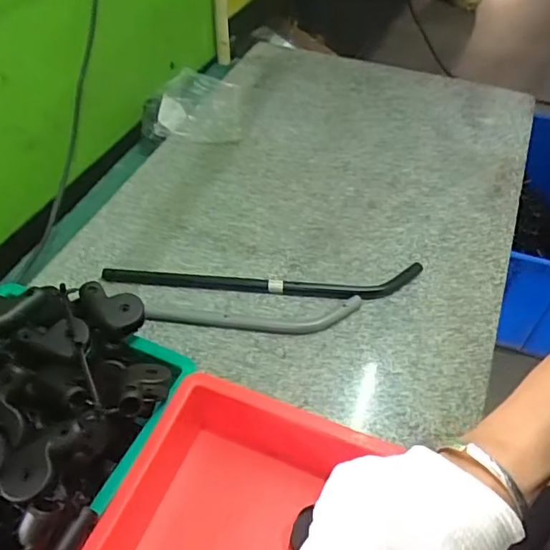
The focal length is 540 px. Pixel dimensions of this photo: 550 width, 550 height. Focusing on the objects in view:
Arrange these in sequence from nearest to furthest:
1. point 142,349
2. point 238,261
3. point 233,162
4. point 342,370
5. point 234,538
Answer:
1. point 234,538
2. point 142,349
3. point 342,370
4. point 238,261
5. point 233,162

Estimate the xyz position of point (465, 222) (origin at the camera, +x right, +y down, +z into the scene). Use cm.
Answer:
(28.1, -7.7, 79.7)

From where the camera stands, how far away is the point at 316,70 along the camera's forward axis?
42.64 inches

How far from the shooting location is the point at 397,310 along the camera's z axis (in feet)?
2.286

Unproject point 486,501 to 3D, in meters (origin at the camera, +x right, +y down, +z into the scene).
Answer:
(0.101, 0.108, 0.259)

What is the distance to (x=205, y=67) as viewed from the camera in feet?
3.720

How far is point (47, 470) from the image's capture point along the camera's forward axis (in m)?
0.419

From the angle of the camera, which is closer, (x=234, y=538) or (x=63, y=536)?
(x=63, y=536)

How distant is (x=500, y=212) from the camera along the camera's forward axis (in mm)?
812

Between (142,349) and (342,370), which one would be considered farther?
(342,370)

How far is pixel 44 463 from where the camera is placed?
42.1 cm

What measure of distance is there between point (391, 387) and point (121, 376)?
0.303 m

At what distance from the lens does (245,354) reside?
2.162 feet

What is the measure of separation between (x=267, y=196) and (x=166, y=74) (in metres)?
0.368

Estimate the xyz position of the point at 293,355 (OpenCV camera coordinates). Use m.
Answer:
(0.022, 0.098, 0.658)

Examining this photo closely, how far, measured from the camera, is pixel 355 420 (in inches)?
23.74

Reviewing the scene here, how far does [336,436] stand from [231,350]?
0.199 m

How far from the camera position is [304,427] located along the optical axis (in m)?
0.515

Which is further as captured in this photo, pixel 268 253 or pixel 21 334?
pixel 268 253

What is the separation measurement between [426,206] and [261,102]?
0.395 meters

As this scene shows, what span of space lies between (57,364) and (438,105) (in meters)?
0.786

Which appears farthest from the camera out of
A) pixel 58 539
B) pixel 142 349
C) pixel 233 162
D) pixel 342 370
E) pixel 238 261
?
pixel 233 162

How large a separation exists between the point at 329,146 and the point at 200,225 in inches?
11.67
